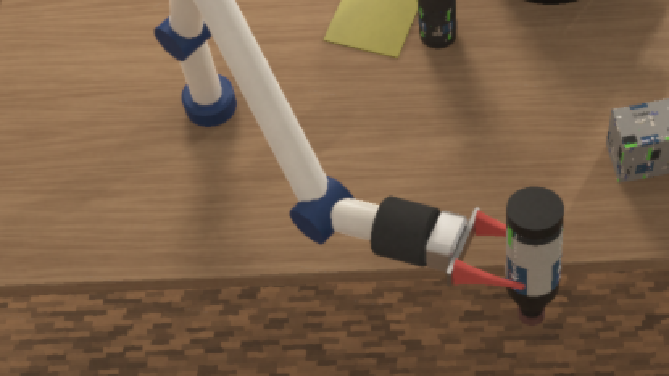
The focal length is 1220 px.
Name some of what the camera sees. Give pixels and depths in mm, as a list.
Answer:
- bottle [437,7]: 1601 mm
- tile [373,20]: 1712 mm
- box [661,137]: 1473 mm

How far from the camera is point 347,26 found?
1.711 meters

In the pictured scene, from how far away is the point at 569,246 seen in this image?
1.504 m

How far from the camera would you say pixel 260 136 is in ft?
5.364

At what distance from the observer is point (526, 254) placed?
1249 mm

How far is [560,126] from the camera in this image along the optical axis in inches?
62.77

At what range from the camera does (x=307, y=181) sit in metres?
1.361

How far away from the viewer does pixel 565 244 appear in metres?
1.506

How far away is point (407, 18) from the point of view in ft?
5.603
